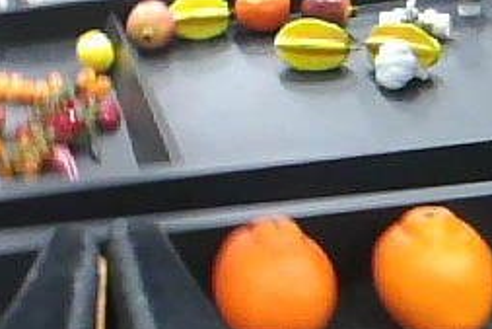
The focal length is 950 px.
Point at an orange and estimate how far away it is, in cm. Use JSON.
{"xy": [436, 269], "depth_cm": 73.7}
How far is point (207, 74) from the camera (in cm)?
147.7
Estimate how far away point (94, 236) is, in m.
0.11
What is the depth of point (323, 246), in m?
0.85
